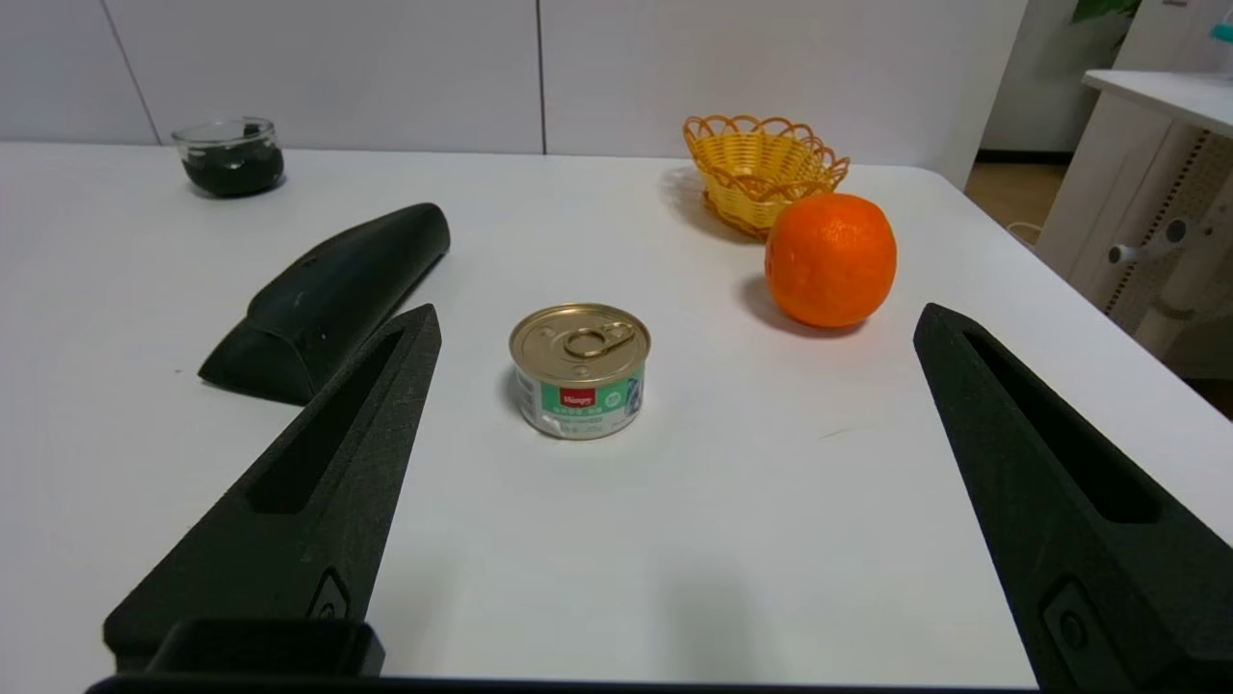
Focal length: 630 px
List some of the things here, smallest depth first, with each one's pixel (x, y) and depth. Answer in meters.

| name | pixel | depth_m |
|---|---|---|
| small tin can | [580, 367] | 0.279 |
| dark green plastic object | [303, 325] | 0.302 |
| orange round object | [830, 259] | 0.336 |
| small glass bowl | [240, 156] | 0.515 |
| yellow woven basket | [751, 169] | 0.568 |

